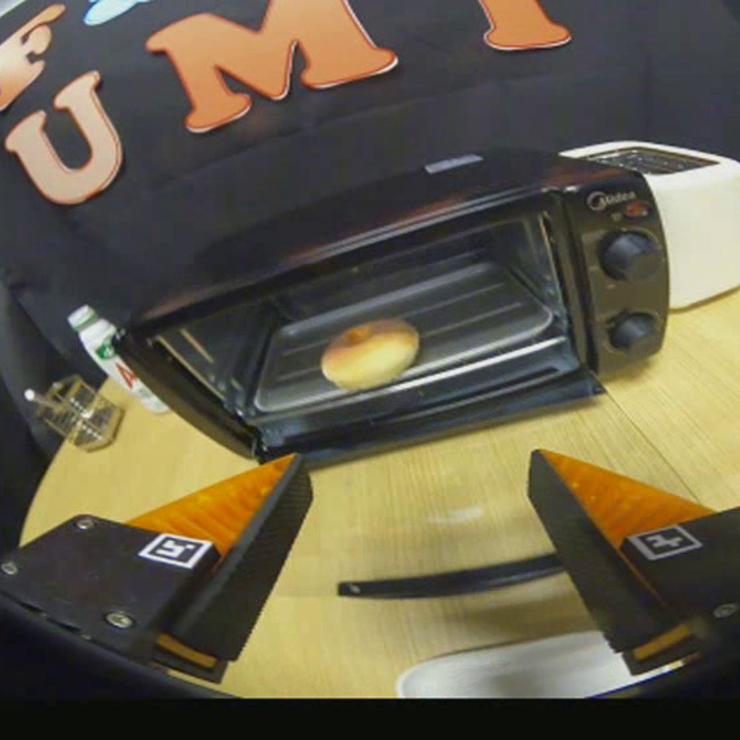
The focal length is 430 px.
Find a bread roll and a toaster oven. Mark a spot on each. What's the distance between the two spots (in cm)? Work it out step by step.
Bread roll: at (367, 356), depth: about 28.9 cm
Toaster oven: at (559, 319), depth: about 27.3 cm
Difference in the image plane: about 13.1 cm
Depth difference = 28.9 - 27.3 = 1.6 cm
Straight-line distance = sqrt(difference in the image plane^2 + depth difference^2) = sqrt(13.1^2 + 1.6^2) = 13.2 cm
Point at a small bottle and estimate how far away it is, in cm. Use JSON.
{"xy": [96, 330], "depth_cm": 42.9}
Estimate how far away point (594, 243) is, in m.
0.217
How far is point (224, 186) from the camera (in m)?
0.717
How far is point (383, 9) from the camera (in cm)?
54.3
